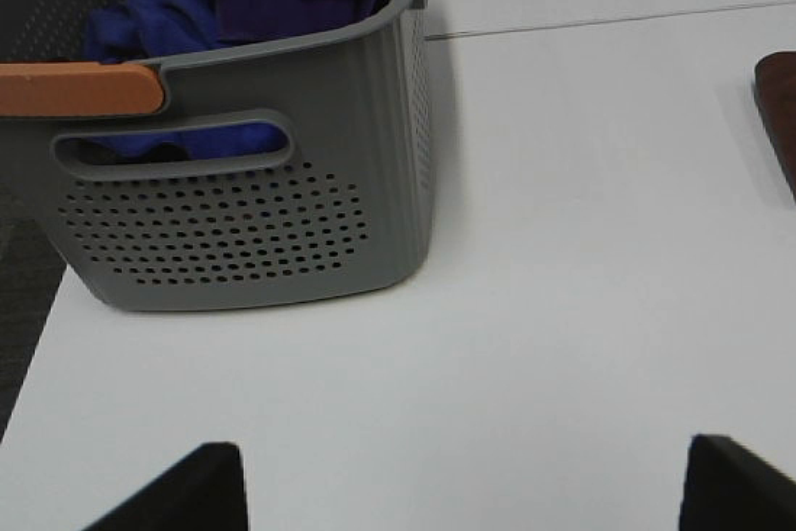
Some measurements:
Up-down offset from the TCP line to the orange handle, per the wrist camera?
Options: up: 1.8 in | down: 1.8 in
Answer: up: 1.8 in
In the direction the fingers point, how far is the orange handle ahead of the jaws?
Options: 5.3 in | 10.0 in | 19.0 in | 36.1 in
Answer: 10.0 in
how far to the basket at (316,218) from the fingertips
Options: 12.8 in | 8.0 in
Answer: 12.8 in
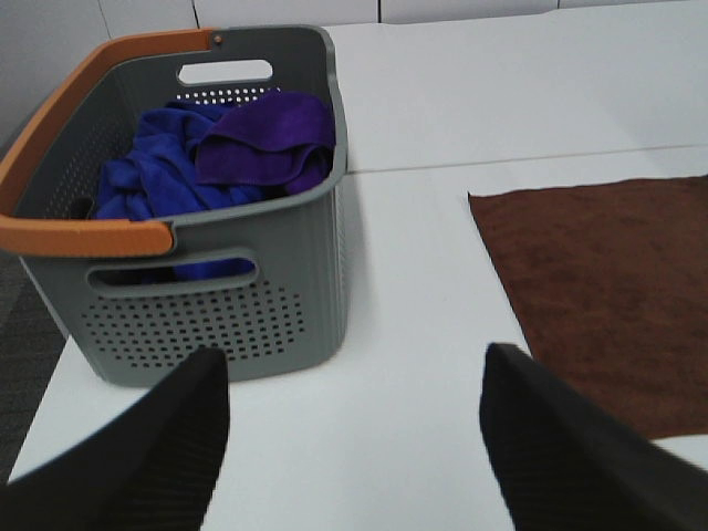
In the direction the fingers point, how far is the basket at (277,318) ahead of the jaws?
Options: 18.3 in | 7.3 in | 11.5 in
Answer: 11.5 in
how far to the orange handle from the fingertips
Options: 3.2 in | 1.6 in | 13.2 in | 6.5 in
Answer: 13.2 in
